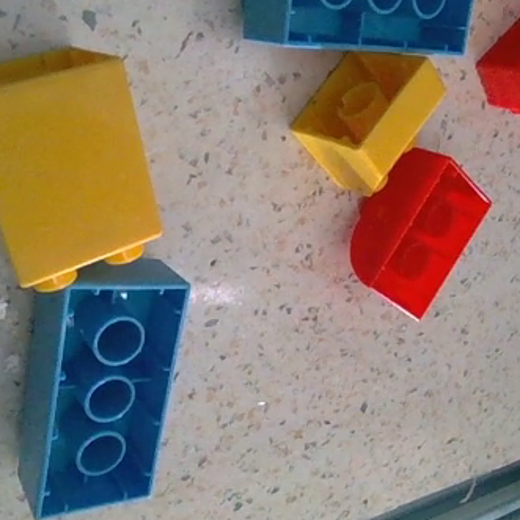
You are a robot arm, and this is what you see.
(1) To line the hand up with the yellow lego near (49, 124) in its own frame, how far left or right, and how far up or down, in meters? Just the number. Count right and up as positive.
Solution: (-0.042, 0.045)
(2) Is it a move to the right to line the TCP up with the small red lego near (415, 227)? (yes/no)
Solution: Yes
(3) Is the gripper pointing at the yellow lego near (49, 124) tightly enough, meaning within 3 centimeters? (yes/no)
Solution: No
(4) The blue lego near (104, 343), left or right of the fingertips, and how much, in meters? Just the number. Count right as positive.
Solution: -0.043
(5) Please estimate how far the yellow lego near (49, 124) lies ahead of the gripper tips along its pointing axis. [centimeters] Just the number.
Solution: 4.4
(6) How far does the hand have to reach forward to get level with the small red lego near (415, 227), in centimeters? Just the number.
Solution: 11.3
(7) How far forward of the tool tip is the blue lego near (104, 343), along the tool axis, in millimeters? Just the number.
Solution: 59
